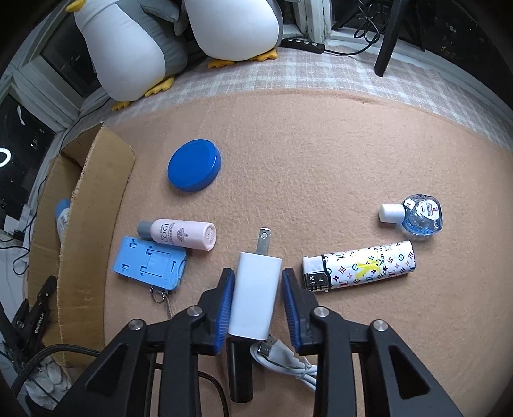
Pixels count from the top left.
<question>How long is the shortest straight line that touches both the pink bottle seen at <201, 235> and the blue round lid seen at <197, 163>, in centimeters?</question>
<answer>3 cm</answer>
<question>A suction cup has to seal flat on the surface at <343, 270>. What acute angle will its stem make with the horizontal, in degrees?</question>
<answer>89°</answer>
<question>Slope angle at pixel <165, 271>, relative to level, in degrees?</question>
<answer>14°</answer>
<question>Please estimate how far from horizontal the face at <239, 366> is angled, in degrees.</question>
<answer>19°</answer>
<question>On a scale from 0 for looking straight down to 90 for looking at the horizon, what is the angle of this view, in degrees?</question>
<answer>23°</answer>
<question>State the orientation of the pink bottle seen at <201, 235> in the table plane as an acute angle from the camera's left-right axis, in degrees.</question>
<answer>7°</answer>
